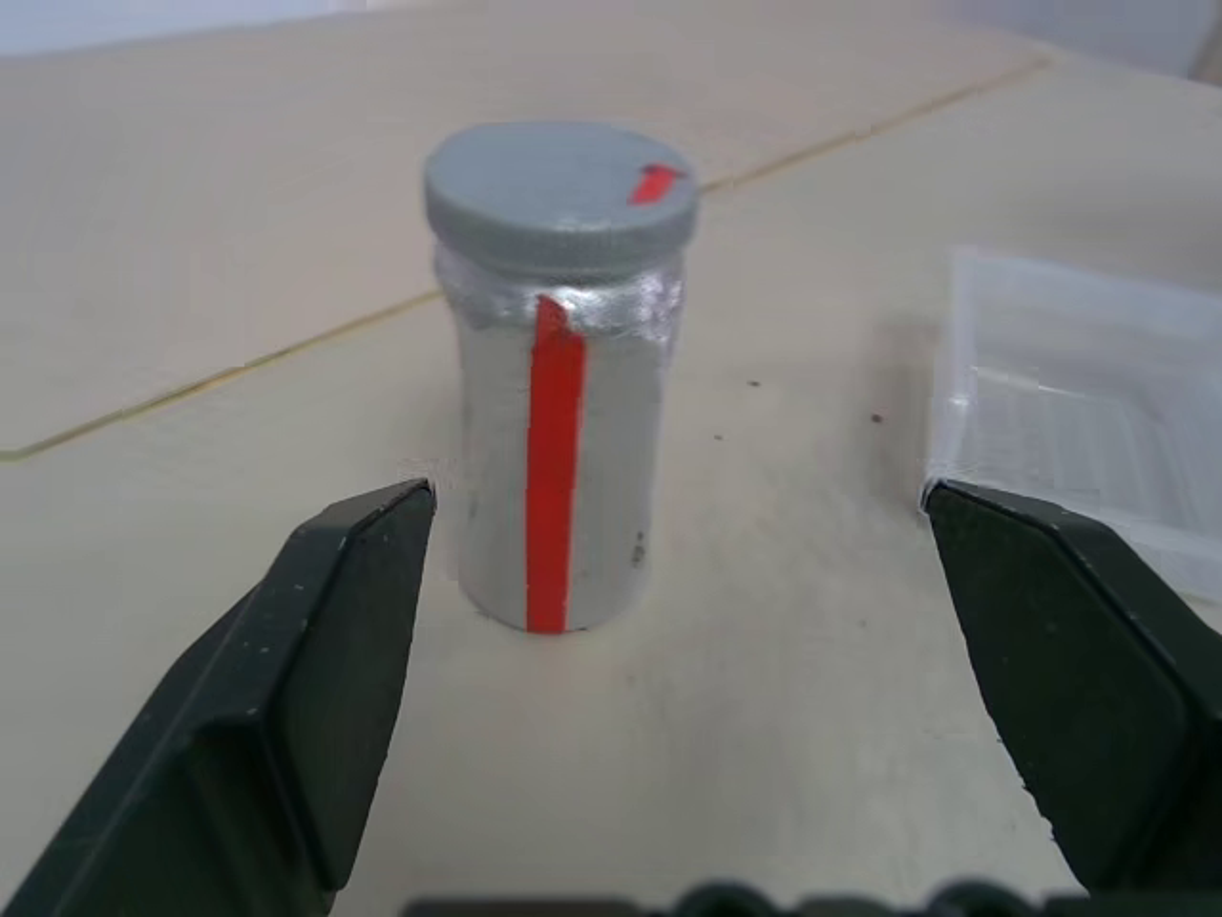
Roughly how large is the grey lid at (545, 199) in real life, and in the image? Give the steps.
Real size ≈ 4.5 cm
Endpoints: (426, 199), (695, 199)
Size in the image = 695 - 426 = 269 px
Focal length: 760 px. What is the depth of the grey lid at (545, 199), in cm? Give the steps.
Depth = focal length × real size / size in the image = 760 × 4.5 / 269 = 12.7 cm
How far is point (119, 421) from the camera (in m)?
0.219
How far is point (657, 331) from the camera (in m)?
0.136
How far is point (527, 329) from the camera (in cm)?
12.8
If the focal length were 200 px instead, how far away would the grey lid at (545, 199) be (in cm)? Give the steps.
Depth = focal length × real size / size in the image = 200 × 4.5 / 269 = 3.3 cm
